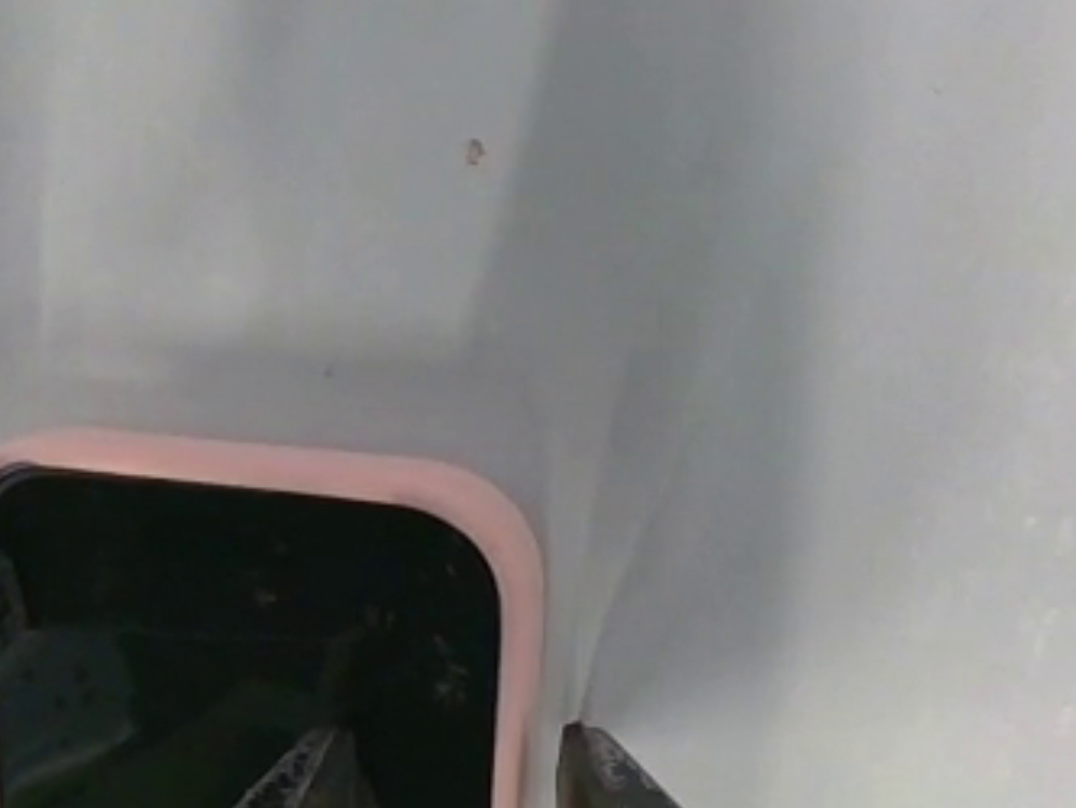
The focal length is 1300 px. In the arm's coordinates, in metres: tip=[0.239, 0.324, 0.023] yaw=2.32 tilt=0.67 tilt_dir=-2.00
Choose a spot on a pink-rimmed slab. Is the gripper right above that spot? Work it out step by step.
Pink-rimmed slab: at (441, 492)
Spot straight below the gripper: (455, 739)
Error right in the image ≈ -0.002 m
Error up in the image ≈ 0.028 m
Image right, in the arm's axes = (cos(yaw), sin(yaw)) = (cos(2.32), sin(2.32)) = (-0.681, 0.732)
Image up, in the arm's axes = (-sin(yaw), cos(yaw)) = (-0.732, -0.681)
Move = error right × image right + error up × image up = -0.002 × (-0.681, 0.732) + 0.028 × (-0.732, -0.681) = (-0.019, -0.021) m
Goal = tip + move = (0.239, 0.324) + (-0.019, -0.021) = (0.220, 0.303) m
Distance to move = √((-0.019)² + (-0.021)²) = 0.028 m
Lined up (within 0.02 m)? 0.028 ≥ 0.02, so no
